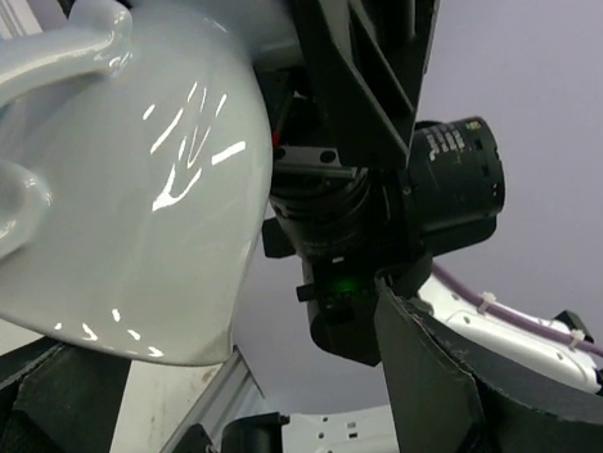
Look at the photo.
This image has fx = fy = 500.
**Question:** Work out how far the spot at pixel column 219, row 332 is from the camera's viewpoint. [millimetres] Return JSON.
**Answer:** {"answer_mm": 127}

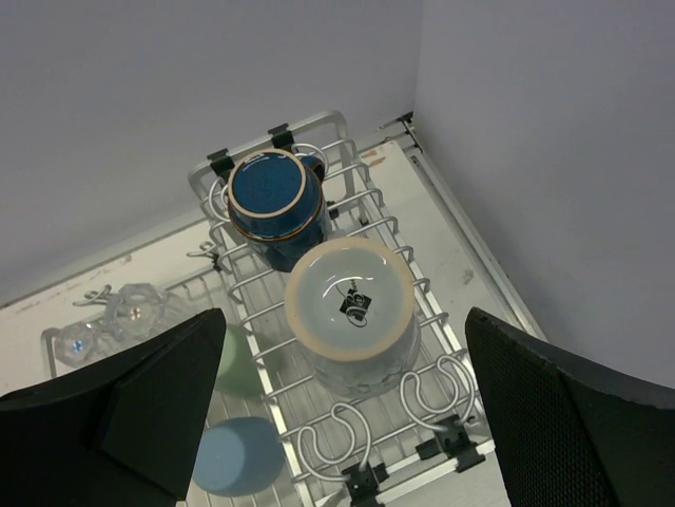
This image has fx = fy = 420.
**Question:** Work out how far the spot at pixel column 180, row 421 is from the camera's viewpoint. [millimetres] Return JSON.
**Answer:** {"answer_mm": 111}

